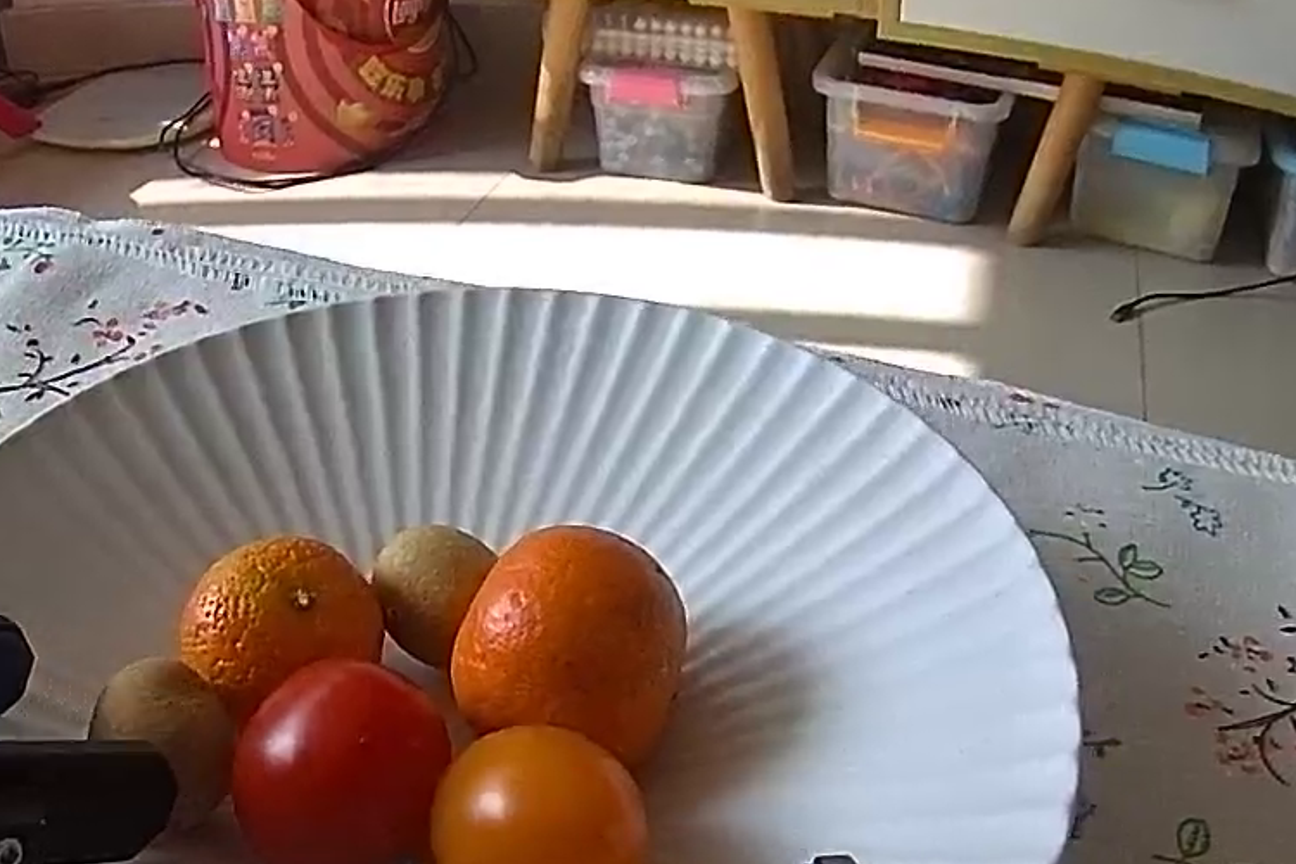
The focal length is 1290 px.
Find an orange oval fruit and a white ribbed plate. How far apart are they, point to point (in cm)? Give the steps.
Orange oval fruit: pixel (571, 633), depth: about 19.7 cm
White ribbed plate: pixel (878, 695), depth: about 20.6 cm
Offset across the image: about 5.1 cm
Depth offset = 20.6 - 19.7 = 0.9 cm
Distance = sqrt(offset across the image^2 + depth offset^2) = sqrt(5.1^2 + 0.9^2) = 5.2 cm
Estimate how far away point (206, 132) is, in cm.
125.6
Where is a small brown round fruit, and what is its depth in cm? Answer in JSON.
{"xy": [158, 704], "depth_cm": 19.4}
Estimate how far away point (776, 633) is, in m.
0.225
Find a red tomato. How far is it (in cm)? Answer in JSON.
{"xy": [341, 757], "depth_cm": 18.5}
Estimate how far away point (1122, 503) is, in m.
0.290
